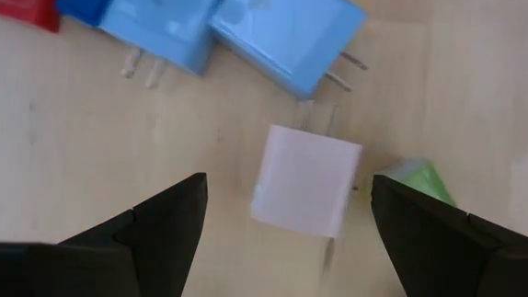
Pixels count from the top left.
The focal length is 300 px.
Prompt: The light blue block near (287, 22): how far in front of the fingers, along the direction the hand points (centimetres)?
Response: Something like 4.2 centimetres.

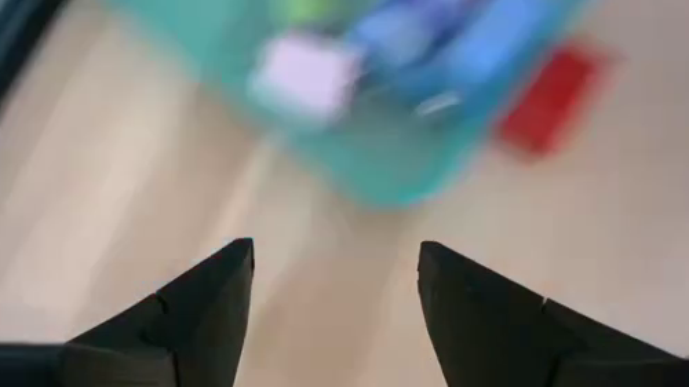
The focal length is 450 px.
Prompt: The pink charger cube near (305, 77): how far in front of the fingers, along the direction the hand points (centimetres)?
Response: Something like 13.4 centimetres.

